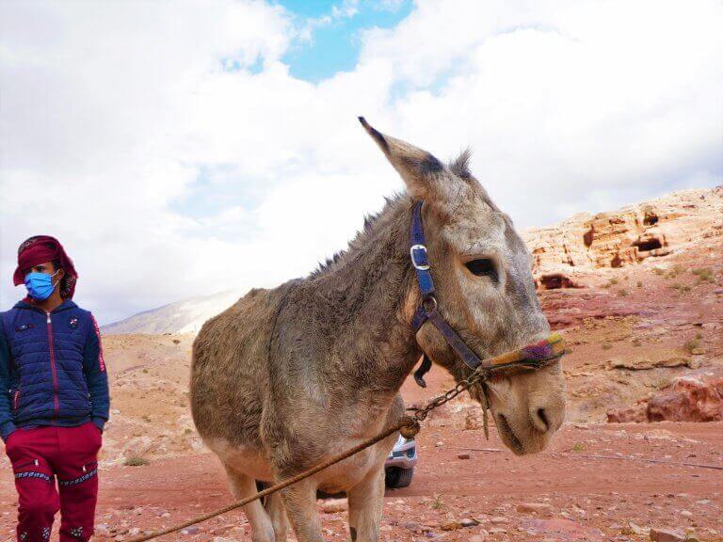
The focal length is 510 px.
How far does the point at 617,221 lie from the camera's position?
149 feet

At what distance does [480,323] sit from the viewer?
7.77 ft

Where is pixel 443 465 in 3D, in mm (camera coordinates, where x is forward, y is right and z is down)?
(10852, 1740, 4107)

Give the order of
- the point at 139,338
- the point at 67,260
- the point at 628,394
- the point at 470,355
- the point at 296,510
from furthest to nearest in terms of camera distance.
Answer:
the point at 139,338 > the point at 628,394 > the point at 67,260 > the point at 296,510 > the point at 470,355

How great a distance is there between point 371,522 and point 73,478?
191 centimetres

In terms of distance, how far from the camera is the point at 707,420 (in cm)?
1434

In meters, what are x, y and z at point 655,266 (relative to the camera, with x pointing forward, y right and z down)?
(35.19, 20.15, -0.29)

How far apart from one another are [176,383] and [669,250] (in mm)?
35427

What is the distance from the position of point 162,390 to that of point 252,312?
20.0 metres

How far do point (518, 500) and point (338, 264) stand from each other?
17.7 feet

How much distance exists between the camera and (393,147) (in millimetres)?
2555

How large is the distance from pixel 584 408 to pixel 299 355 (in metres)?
18.1

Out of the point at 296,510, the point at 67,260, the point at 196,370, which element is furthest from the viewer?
the point at 196,370

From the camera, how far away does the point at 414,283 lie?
263 centimetres

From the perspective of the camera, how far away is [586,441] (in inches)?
463

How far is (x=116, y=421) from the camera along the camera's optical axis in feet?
58.0

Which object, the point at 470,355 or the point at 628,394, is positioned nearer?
the point at 470,355

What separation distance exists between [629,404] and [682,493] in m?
12.1

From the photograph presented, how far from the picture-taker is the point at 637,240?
42.6 metres

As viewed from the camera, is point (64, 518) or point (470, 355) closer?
point (470, 355)

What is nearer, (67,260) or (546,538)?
(67,260)

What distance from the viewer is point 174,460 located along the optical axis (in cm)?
1449

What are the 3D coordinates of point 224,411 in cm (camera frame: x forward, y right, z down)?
(374, -100, 102)
